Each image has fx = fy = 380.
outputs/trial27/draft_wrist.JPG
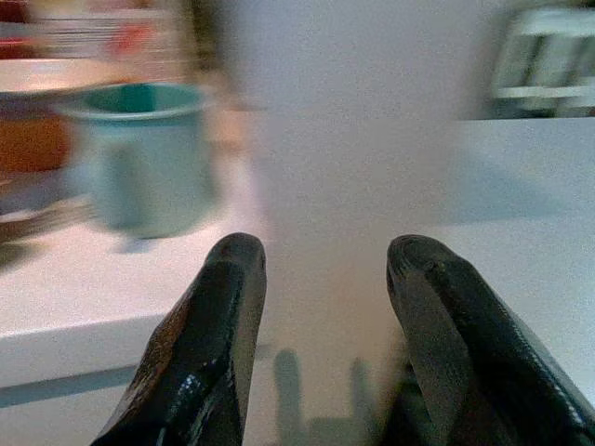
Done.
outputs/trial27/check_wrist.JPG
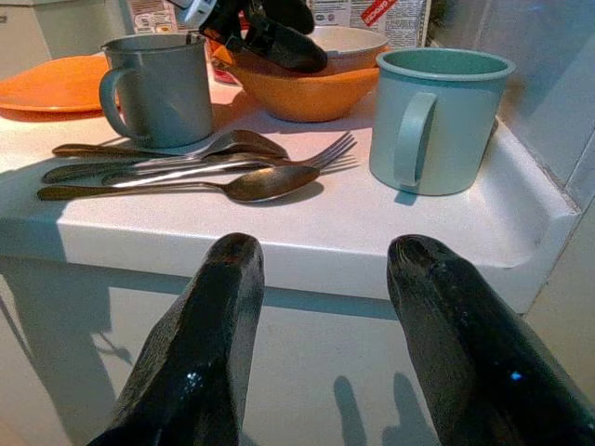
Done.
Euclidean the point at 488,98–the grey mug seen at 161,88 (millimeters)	235
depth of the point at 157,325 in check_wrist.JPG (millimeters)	70
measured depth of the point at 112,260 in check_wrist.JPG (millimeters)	242
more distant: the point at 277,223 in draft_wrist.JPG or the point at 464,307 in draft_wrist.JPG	point at 277,223 in draft_wrist.JPG
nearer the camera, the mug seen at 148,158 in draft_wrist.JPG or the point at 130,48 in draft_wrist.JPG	mug seen at 148,158 in draft_wrist.JPG
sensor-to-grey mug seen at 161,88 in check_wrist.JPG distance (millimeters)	296
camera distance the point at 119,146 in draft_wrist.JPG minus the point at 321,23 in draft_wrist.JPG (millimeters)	65
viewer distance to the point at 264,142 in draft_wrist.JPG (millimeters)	167
